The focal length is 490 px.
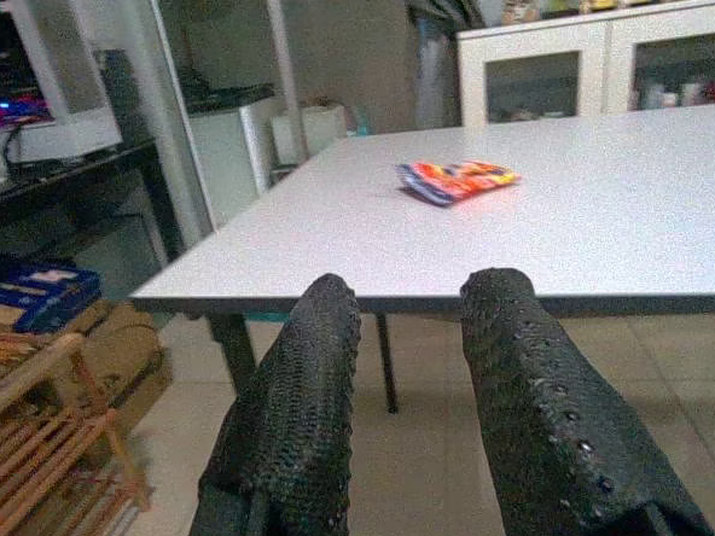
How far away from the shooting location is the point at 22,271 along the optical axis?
1.062 meters

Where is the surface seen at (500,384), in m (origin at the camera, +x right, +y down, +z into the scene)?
(0.021, 0.017, 0.073)

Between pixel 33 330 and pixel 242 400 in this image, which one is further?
pixel 33 330

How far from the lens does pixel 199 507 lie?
0.192 ft

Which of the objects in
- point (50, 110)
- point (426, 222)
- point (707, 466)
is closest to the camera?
point (426, 222)

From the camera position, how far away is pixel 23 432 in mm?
892

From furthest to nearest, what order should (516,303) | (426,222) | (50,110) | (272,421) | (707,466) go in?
(50,110) > (707,466) > (426,222) > (516,303) > (272,421)

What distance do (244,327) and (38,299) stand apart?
71.6 cm

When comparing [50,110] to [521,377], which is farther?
[50,110]

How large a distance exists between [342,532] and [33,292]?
3.757 ft

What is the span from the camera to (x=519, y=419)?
0.065 m

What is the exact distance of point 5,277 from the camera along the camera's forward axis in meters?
1.042

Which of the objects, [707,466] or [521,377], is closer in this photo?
[521,377]

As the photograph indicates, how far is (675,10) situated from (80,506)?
63.30 inches

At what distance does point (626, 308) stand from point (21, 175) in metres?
1.225

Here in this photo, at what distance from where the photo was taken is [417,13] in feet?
4.561

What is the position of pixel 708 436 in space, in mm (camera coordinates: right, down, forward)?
(689, 331, 942)

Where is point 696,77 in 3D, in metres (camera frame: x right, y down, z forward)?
(0.794, -0.446, 1.111)

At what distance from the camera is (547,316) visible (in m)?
0.078

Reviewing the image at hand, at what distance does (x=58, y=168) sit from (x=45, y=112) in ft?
0.515

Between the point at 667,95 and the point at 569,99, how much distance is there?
0.233 m

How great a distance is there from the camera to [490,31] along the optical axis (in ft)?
3.648

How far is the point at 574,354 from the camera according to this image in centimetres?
6.9
